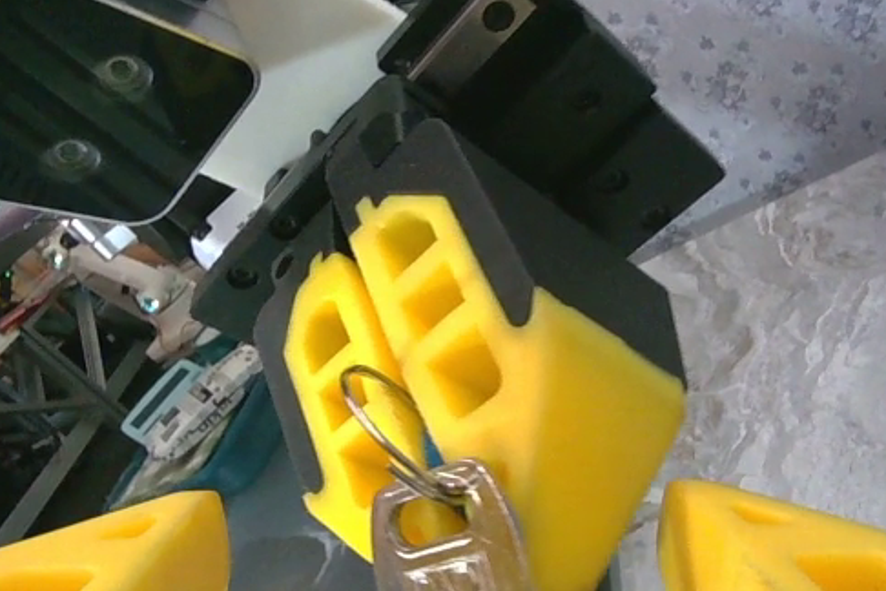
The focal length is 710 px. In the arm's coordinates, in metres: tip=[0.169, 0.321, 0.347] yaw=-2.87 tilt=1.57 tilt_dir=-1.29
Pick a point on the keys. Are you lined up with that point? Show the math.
Keys: pixel (442, 586)
Where the gripper would land if it went straight down: (442, 518)
Gap right in the image ≈ 0.000 m
Gap up in the image ≈ -0.011 m
Image right, in the arm's axes = (cos(yaw), sin(yaw)) = (cos(-2.87), sin(-2.87)) = (-0.963, -0.268)
Image up, in the arm's axes = (-sin(yaw), cos(yaw)) = (0.268, -0.963)
Move = gap right × image right + gap up × image up = 0.000 × (-0.963, -0.268) + (-0.011) × (0.268, -0.963) = (-0.003, 0.011) m
Target = tip + move = (0.169, 0.321) + (-0.003, 0.011) = (0.166, 0.332) m
Distance to move = √((-0.003)² + 0.011²) = 0.011 m
Lined up (within 0.02 m)? 0.011 < 0.02, so yes
